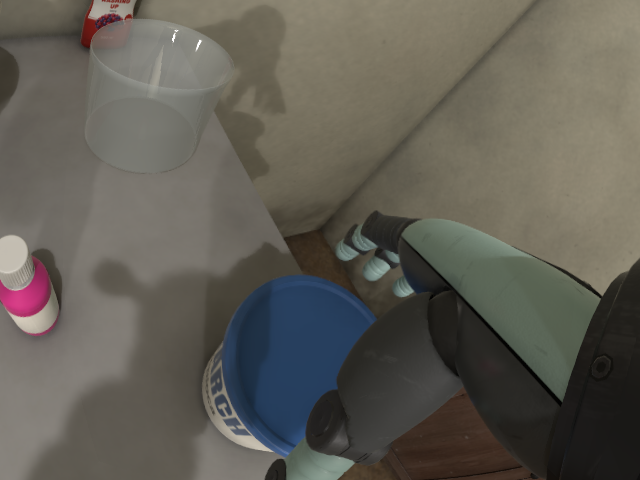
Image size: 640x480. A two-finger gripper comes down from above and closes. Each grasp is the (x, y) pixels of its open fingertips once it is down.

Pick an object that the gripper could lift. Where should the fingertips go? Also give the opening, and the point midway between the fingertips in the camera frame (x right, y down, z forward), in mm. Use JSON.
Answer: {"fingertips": [[80, 108], [117, 87]], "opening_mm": 49, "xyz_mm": [-191, -124, 220]}

